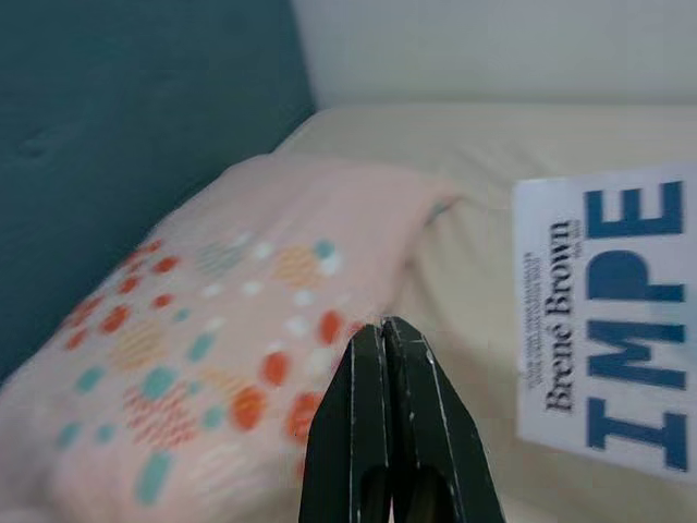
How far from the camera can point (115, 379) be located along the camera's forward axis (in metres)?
0.399

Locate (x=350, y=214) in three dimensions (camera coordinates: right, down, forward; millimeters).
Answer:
(-3, -59, 559)

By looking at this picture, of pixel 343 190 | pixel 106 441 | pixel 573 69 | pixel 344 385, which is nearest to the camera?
pixel 344 385

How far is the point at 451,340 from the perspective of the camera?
517mm

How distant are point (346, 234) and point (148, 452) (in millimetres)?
301

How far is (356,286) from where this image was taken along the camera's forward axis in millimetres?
499

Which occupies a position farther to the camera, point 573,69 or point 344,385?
point 573,69

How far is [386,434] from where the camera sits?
72mm

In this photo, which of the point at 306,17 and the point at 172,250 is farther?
the point at 306,17

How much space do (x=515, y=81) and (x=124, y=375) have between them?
2.779 ft

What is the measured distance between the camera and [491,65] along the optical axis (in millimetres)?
872

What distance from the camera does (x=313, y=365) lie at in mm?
427

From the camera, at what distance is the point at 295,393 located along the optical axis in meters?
0.409

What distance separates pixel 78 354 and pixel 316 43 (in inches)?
30.95

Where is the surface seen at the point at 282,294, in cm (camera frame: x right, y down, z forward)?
(-7.2, 3.5, 46.1)

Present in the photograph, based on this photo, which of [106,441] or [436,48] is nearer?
[106,441]

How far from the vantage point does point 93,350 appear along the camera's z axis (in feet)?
1.417

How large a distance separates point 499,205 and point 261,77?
50.6 cm

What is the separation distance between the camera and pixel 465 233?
64.3 cm

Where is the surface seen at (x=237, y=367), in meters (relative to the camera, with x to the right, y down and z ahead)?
(-0.104, 0.098, 0.406)

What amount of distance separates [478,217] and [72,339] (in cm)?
54.1

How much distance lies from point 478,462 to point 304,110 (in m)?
1.007

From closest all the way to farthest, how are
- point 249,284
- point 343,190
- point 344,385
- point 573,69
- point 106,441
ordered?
1. point 344,385
2. point 106,441
3. point 249,284
4. point 343,190
5. point 573,69
